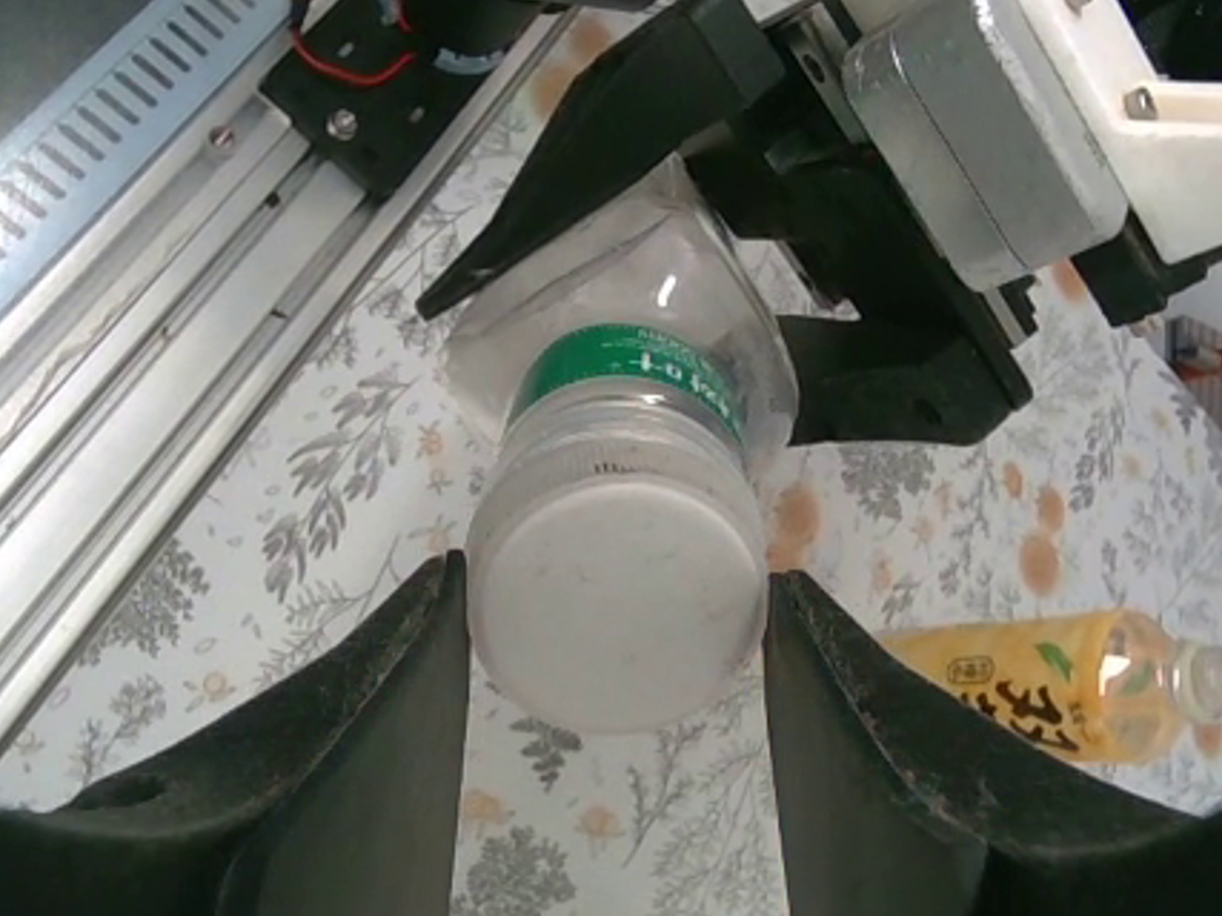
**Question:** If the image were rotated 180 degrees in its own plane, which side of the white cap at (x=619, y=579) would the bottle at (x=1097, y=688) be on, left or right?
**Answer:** Left.

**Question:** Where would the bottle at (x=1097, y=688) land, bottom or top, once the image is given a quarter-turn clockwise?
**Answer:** Bottom.

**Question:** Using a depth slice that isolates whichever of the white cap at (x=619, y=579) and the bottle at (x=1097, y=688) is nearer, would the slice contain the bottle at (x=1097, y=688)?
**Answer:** No.

